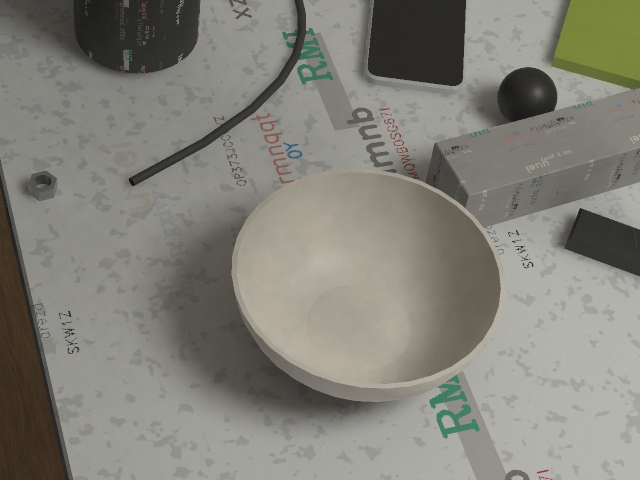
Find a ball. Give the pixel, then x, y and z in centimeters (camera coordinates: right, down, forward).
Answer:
[526,94], at (13.5, -9.5, 99.3)

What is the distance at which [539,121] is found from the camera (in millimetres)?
973

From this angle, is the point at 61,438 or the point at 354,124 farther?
the point at 354,124

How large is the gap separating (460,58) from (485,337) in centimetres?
27.4

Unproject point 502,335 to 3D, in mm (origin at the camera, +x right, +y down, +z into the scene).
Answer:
(110, 57, 913)

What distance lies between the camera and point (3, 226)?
2124 mm

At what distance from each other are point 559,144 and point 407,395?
0.733 ft

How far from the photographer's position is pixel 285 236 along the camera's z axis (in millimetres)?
908

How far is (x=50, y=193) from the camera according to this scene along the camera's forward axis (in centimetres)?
94.1

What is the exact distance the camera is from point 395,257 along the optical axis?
36.45 inches

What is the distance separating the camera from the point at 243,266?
87.4 centimetres

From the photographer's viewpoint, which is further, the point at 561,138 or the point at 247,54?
the point at 247,54

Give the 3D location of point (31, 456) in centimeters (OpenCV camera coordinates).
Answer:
(-36.1, 27.1, 190.1)

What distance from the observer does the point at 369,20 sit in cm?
106.4

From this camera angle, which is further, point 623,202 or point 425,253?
point 623,202

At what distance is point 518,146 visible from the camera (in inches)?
37.71

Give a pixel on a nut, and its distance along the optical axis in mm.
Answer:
[39,180], 948 mm

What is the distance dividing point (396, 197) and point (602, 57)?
0.232 meters

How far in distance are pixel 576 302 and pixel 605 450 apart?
0.344 feet
